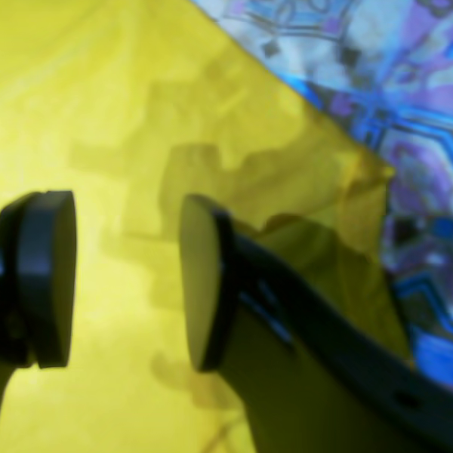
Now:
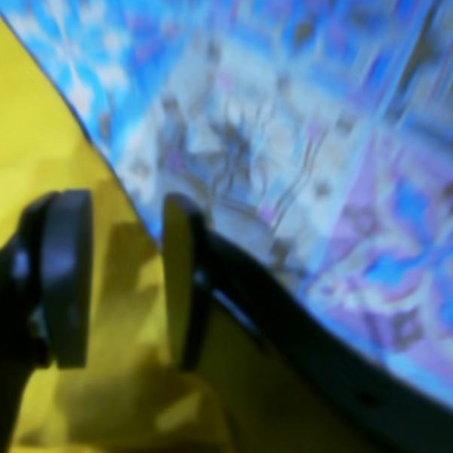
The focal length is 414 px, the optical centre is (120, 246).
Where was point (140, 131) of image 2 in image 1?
out of view
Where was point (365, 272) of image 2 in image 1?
[444, 52]
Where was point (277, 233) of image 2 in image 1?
[345, 41]
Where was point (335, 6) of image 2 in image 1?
out of view
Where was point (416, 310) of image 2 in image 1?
out of view
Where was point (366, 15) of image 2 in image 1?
out of view
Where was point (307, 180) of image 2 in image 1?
out of view
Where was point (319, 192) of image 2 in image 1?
out of view
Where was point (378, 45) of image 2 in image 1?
out of view
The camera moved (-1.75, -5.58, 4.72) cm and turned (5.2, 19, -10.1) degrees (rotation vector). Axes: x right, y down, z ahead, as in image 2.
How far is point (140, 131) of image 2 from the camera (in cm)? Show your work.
Same point in image 1: out of view, so can't triangulate
Estimated depth ~ 17.9 cm
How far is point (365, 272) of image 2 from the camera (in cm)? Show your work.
Same point in image 1: (444, 52)
Lens distortion: small
With the camera's turn undone = (444, 52) rotated by (-5.2, -19, 10.1) degrees = (277, 162)
Shift in y = 162 - 272 = -110 px
Pixels from centre = 162 - 246 = -84 px
Depth = (focal length * move down - pixels from centre * move ahead) / shift = (414 * (-5.58) - (-84) * 4.72) / (-110) = (-2310.12 - (-396.48)) / (-110) = -1913.64 / (-110) = 17.4 cm
